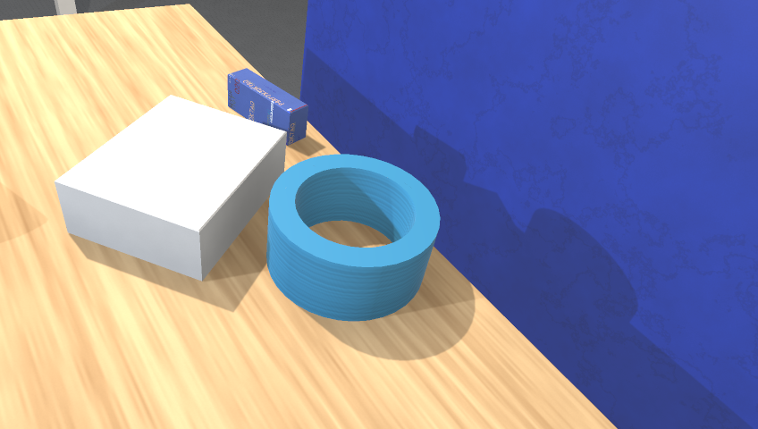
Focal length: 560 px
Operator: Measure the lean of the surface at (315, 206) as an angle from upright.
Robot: 0 degrees.
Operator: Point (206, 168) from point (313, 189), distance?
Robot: 6.9 cm.
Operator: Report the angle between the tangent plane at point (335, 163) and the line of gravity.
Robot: 89 degrees.
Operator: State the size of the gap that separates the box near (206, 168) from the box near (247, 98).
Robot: 4.0 cm.
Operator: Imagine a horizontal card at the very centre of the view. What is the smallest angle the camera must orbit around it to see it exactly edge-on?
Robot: 40 degrees.
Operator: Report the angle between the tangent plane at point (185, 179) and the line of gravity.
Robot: 90 degrees.
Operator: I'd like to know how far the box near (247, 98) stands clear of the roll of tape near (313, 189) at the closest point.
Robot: 8.0 cm.
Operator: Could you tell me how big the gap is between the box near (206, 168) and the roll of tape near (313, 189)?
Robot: 2.0 cm.
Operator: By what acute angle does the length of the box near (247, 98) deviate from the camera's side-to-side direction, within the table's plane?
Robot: 39 degrees.
